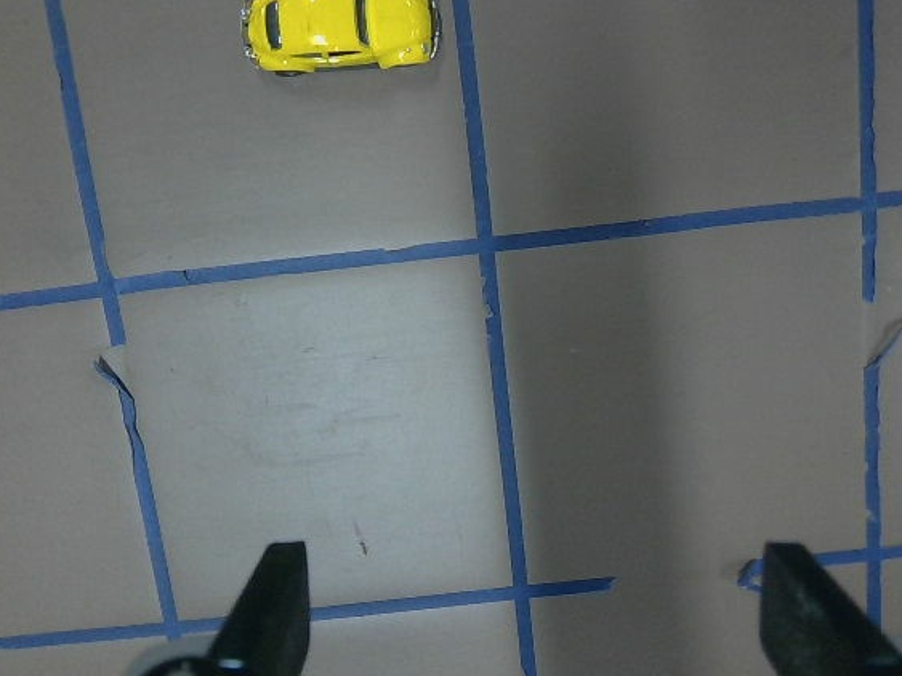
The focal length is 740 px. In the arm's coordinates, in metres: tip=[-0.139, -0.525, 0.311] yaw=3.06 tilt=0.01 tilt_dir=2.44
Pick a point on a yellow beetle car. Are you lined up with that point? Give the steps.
Yellow beetle car: pixel (302, 31)
Spot straight below the gripper: (490, 323)
Offset right in the picture ≈ -0.104 m
Offset up in the picture ≈ 0.175 m
Picture right, in the arm's axes = (cos(yaw), sin(yaw)) = (cos(3.06), sin(3.06)) = (-0.997, 0.082)
Picture up, in the arm's axes = (-sin(yaw), cos(yaw)) = (-0.082, -0.997)
Move = offset right * picture right + offset up * picture up = -0.104 * (-0.997, 0.082) + 0.175 * (-0.082, -0.997) = (0.089, -0.183) m
Target = tip + move = (-0.139, -0.525) + (0.089, -0.183) = (-0.050, -0.708) m
Length of the move = sqrt(0.089^2 + (-0.183)^2) = 0.203 m
Lined up (within 0.02 m)? 0.203 >= 0.02, so no
